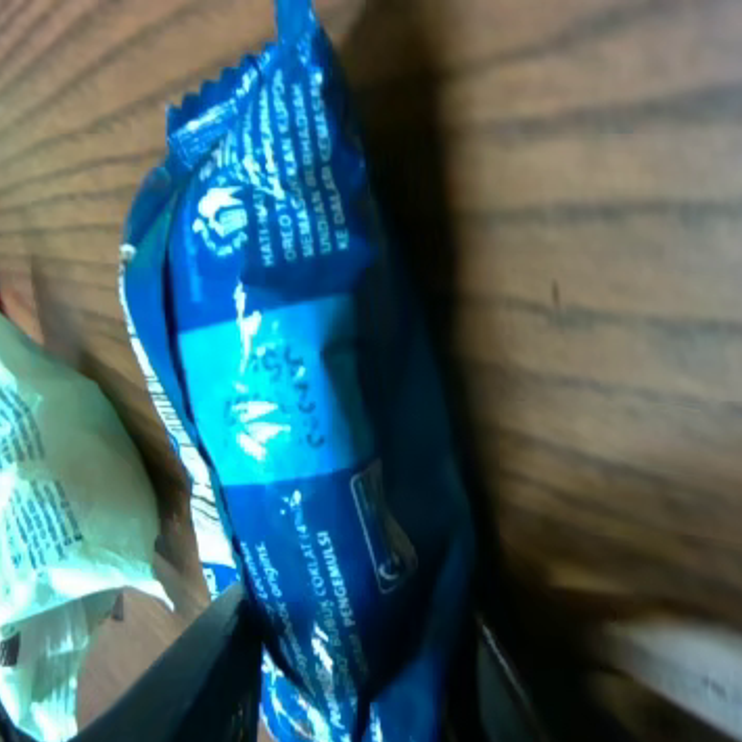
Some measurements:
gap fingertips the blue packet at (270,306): 0.051 m
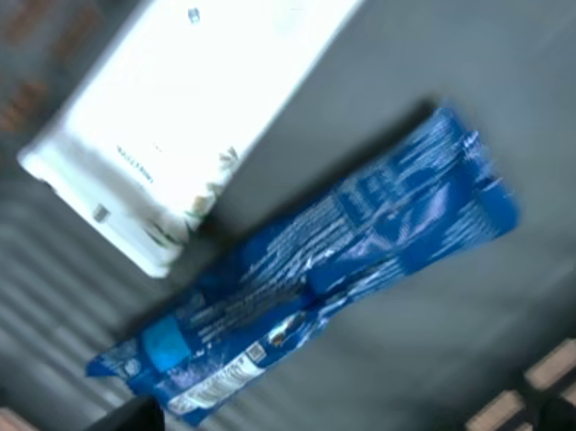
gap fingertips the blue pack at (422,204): 0.110 m
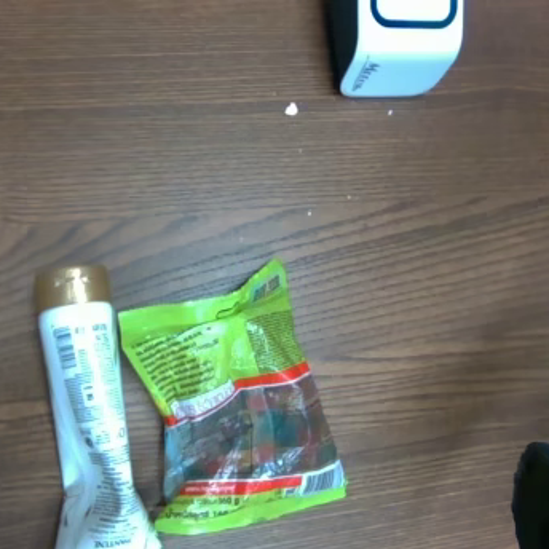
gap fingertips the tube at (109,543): 0.250 m
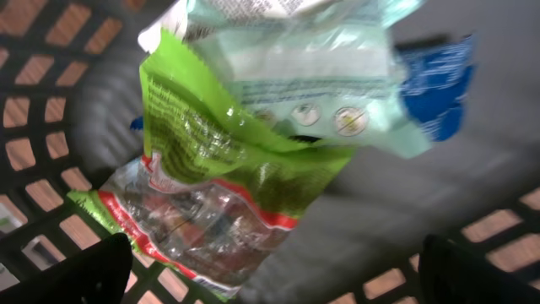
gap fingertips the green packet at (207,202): 0.078 m
